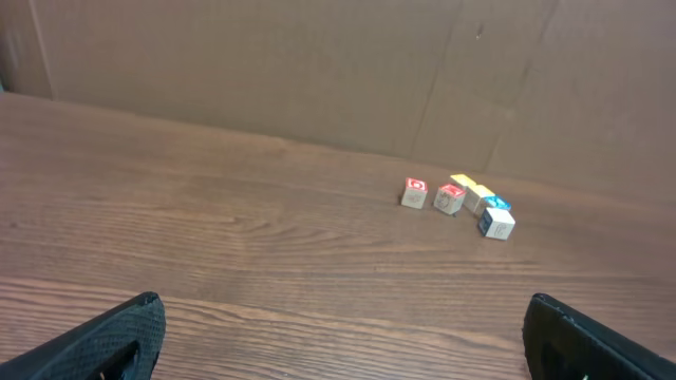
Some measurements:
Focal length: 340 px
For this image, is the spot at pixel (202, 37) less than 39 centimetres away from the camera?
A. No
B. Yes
A

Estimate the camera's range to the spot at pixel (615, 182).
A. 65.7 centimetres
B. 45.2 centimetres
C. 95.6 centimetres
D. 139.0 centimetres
A

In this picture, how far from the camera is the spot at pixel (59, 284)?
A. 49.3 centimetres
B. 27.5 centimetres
B

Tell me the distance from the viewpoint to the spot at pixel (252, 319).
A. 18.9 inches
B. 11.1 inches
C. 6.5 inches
B

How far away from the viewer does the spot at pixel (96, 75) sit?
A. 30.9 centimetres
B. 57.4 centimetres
B

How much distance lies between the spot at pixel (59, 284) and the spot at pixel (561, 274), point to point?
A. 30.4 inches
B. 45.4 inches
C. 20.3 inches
C

